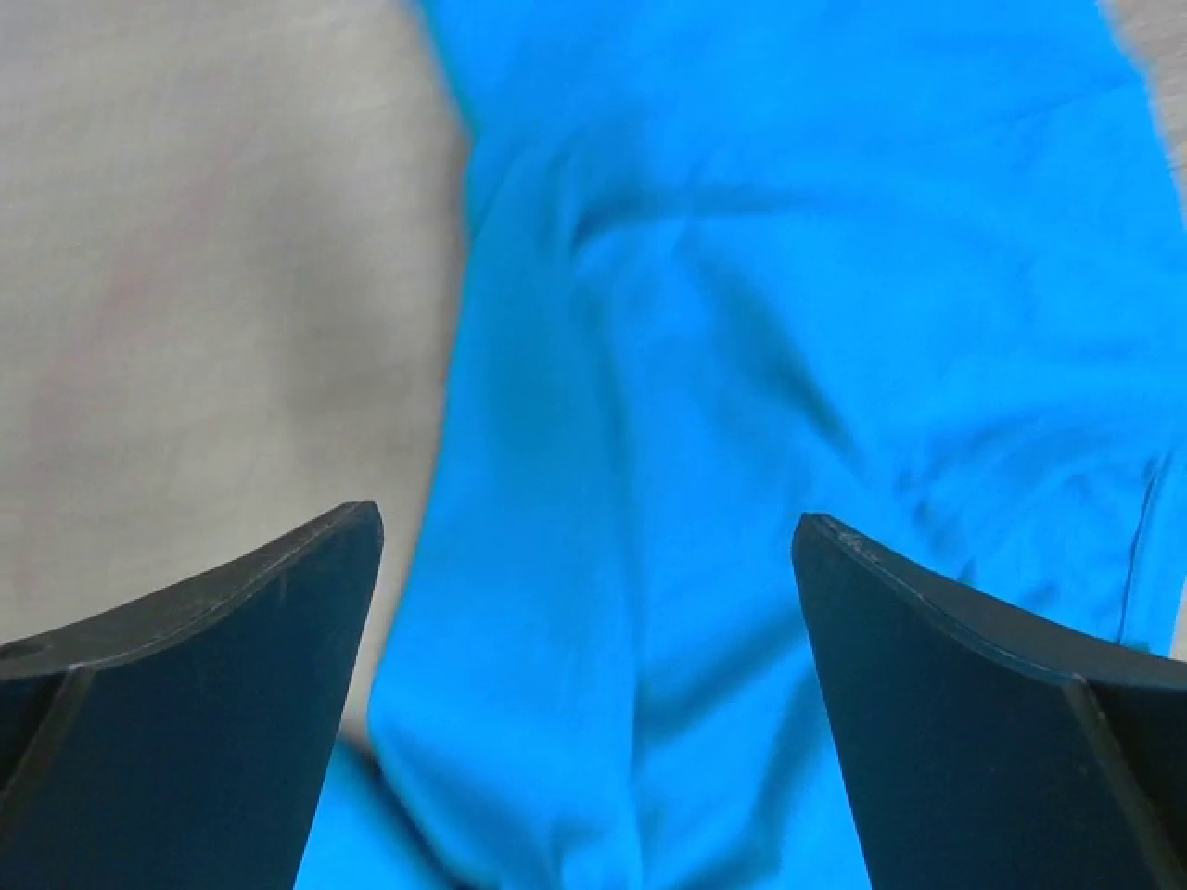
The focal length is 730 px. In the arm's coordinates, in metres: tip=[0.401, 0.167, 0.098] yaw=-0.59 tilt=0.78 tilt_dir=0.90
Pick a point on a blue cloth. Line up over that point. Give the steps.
Blue cloth: at (842, 258)
Going straight down, the gripper lands at: (567, 476)
Error right in the picture ~ 0.087 m
Error up in the picture ~ 0.068 m
Picture right, in the arm's axes = (cos(yaw), sin(yaw)) = (cos(-0.59), sin(-0.59)) = (0.831, -0.556)
Picture up, in the arm's axes = (-sin(yaw), cos(yaw)) = (0.556, 0.831)
Move = error right * picture right + error up * picture up = 0.087 * (0.831, -0.556) + 0.068 * (0.556, 0.831) = (0.110, 0.008) m
Goal = tip + move = (0.401, 0.167) + (0.110, 0.008) = (0.511, 0.175) m
Distance to move = sqrt(0.110**2 + 0.008**2) = 0.110 m
Lined up to begin with (within 0.02 m)? 0.110 >= 0.02, so no
